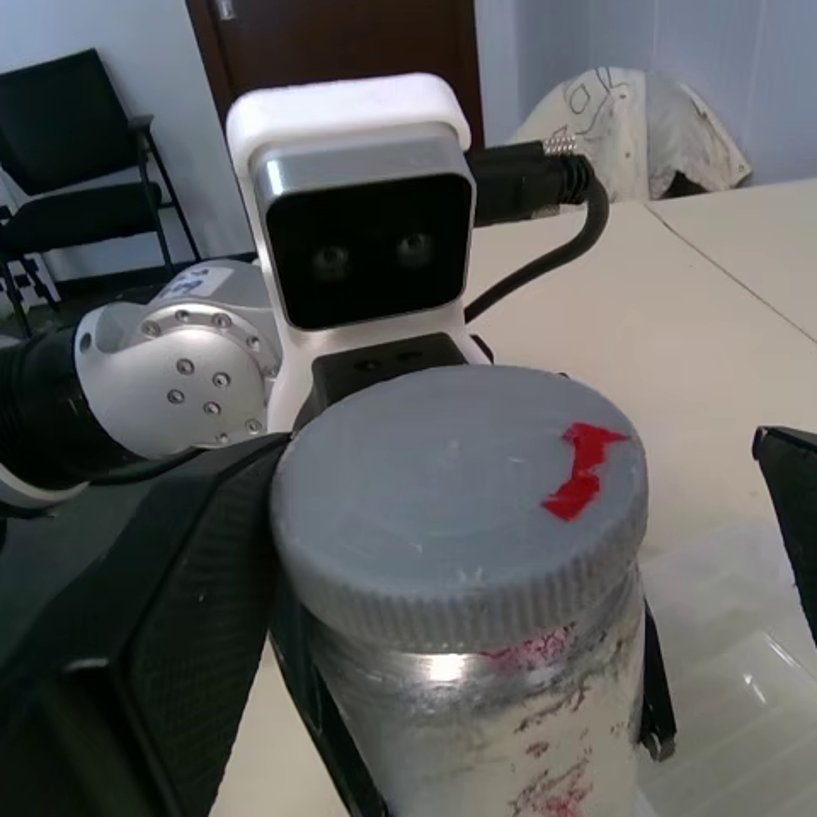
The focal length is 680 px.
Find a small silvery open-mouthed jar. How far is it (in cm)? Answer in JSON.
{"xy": [458, 509], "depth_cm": 7.7}
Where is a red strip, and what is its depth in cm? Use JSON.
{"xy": [589, 441], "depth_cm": 8.5}
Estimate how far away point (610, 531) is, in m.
0.073
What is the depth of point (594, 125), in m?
1.323
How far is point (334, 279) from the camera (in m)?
0.142
